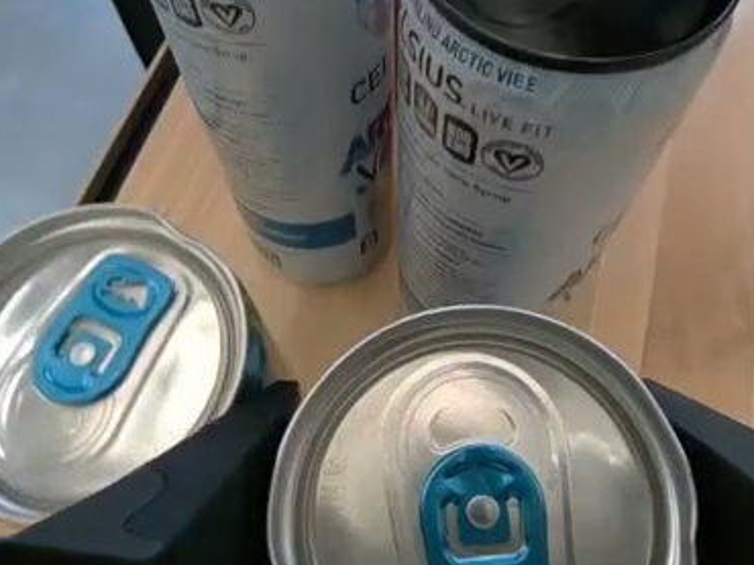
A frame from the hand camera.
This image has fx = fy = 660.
What is the current distance between the fingertips and the slim can at pixel 483,510? Give it in cm. Tell me briefly.
I'd put it at 2.7 centimeters.

